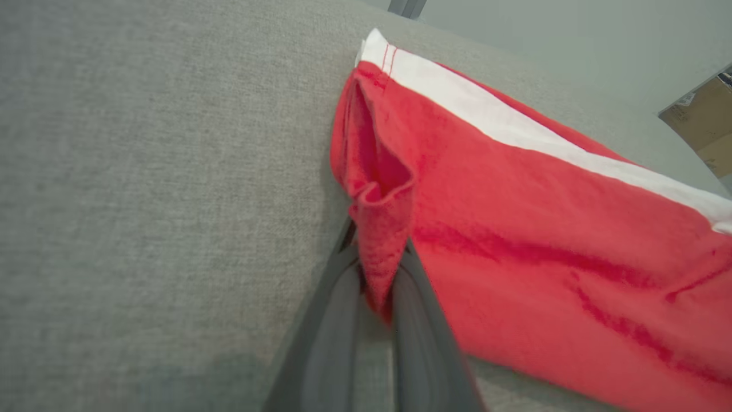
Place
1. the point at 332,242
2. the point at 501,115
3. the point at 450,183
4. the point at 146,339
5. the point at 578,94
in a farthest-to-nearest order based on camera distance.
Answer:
1. the point at 578,94
2. the point at 501,115
3. the point at 450,183
4. the point at 332,242
5. the point at 146,339

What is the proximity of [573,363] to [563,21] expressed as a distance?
0.73m

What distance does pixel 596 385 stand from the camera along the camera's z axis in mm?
101

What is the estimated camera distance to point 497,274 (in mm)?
112

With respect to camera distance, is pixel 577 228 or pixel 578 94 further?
pixel 578 94

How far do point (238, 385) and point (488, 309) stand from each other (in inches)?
3.25

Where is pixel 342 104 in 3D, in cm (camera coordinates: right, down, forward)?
(-1.0, -4.3, 12.6)

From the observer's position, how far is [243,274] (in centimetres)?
8.1

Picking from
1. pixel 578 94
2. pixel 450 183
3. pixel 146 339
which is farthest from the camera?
pixel 578 94

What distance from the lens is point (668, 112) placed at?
735 millimetres

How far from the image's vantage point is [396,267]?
78mm

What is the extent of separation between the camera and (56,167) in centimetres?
7.5

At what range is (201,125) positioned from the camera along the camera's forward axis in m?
0.10

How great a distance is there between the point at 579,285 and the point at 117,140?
7.39 inches

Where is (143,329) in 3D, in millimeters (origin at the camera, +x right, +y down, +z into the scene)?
(-55, 33, 67)

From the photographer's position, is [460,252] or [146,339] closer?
[146,339]

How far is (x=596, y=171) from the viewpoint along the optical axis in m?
0.18

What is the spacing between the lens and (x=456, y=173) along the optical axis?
13.1cm

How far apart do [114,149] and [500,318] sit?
0.14 metres

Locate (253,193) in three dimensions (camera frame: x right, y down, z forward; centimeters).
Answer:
(-3.7, -0.2, 9.3)

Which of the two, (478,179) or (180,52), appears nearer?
(180,52)

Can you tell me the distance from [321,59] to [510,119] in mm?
123

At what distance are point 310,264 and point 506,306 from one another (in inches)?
2.91
